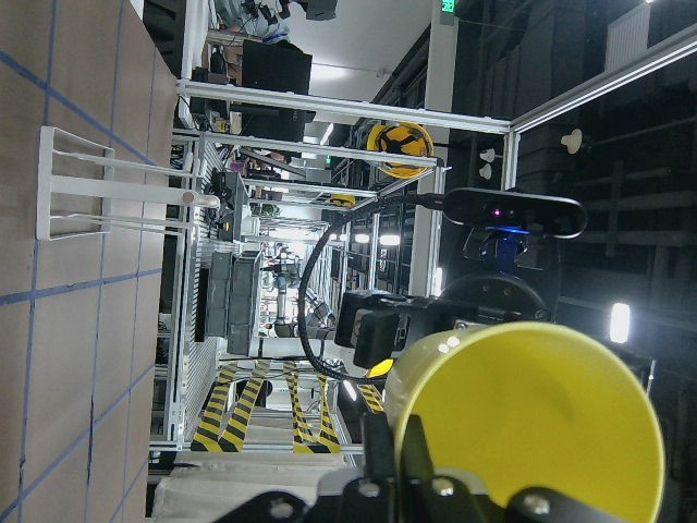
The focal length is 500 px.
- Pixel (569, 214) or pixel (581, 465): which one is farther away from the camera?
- Pixel (569, 214).
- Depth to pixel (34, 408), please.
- About 0.611 m.
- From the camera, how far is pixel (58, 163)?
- About 0.621 m.
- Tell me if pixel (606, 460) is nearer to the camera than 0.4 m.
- Yes.
